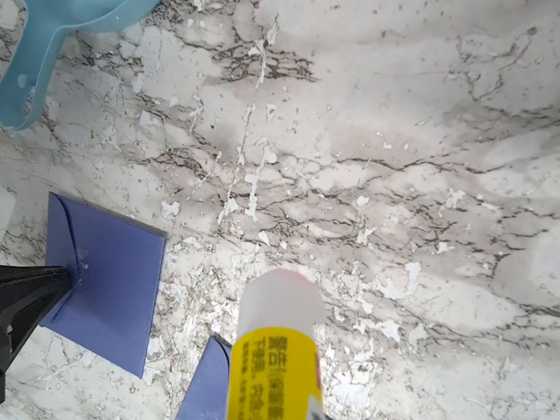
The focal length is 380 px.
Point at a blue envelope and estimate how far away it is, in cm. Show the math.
Position in the image: (107, 248)
Endpoints: (86, 347), (109, 212)
Size in pixels = sqrt((109 - 86)^2 + (347 - 212)^2) = 137 px
Actual size ≈ 10.8 cm
Distance = focal length * actual size / size in pixels = 380 * 10.8 / 137 = 30.0 cm
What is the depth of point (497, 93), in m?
0.20
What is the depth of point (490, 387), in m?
0.21
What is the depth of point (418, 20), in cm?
20.4
